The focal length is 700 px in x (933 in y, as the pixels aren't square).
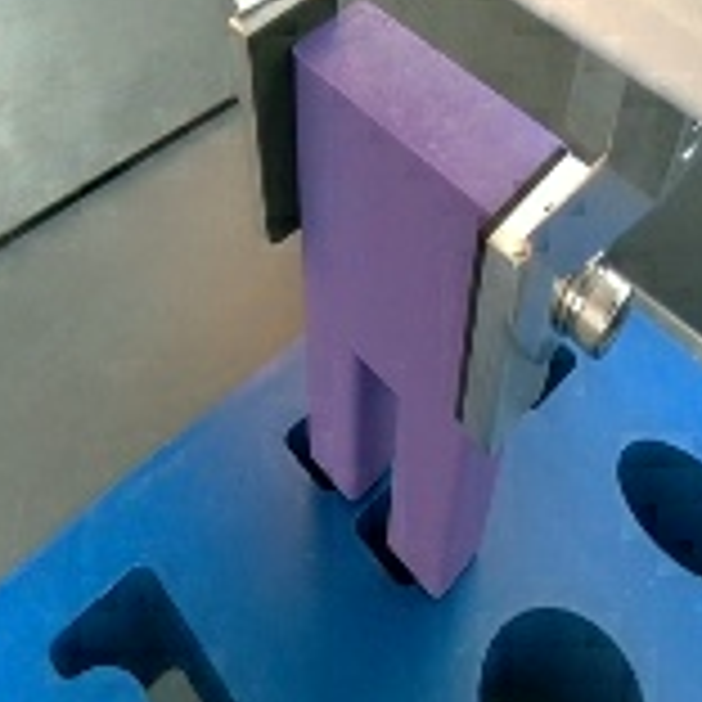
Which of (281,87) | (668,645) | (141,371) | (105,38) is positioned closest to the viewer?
(281,87)

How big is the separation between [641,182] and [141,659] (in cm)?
18.1

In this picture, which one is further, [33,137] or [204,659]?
[33,137]

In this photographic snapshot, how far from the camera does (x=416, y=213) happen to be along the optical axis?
0.13m

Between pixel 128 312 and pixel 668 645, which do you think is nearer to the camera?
pixel 668 645

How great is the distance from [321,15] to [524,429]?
0.404 feet

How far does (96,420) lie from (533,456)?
0.17 m

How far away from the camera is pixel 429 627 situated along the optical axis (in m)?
0.18

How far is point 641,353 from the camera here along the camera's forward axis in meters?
0.24

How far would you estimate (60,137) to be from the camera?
35.8cm

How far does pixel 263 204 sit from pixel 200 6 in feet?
0.94

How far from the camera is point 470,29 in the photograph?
1.227ft

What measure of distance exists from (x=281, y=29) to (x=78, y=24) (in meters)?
0.28

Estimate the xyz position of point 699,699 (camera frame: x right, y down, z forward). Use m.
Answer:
(0.090, 0.068, 0.175)

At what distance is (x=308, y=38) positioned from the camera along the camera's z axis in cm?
13.7

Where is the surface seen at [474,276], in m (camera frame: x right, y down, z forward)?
(0.021, -0.009, 0.120)

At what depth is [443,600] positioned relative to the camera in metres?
0.19

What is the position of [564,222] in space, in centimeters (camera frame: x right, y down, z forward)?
(3.2, -1.4, 10.8)

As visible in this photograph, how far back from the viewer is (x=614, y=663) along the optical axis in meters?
0.18

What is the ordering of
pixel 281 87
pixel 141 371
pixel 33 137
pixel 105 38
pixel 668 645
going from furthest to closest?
pixel 105 38
pixel 33 137
pixel 141 371
pixel 668 645
pixel 281 87

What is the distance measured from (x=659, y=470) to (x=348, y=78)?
0.15m

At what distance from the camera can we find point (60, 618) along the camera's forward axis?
0.19 m

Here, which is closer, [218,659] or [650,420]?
[218,659]
